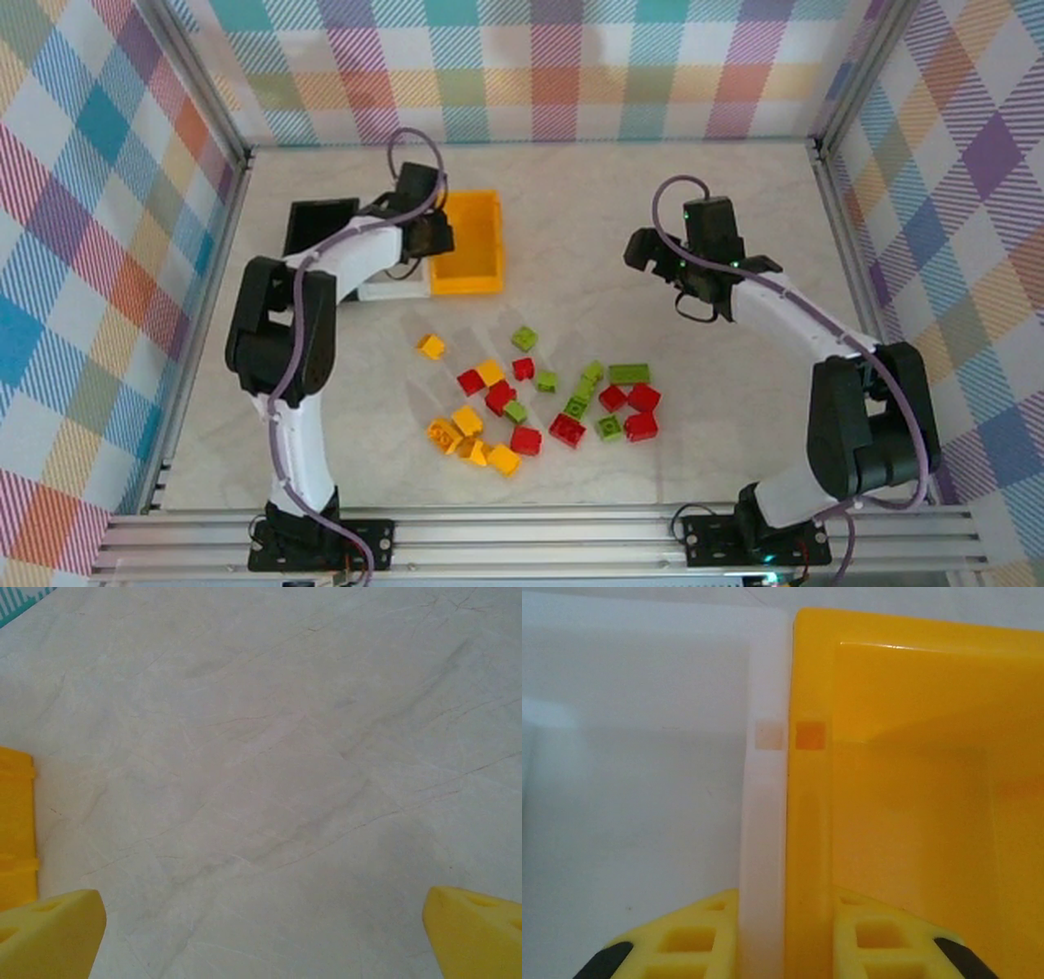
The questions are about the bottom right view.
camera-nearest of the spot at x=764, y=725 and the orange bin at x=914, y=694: The spot at x=764, y=725
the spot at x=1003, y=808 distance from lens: 149 mm
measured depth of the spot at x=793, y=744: 80 mm
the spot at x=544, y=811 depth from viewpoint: 143 mm
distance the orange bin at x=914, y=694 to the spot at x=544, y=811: 163 mm
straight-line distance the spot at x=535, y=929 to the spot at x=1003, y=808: 216 mm
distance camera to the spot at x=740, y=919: 70 mm
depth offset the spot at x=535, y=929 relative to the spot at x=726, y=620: 44 mm
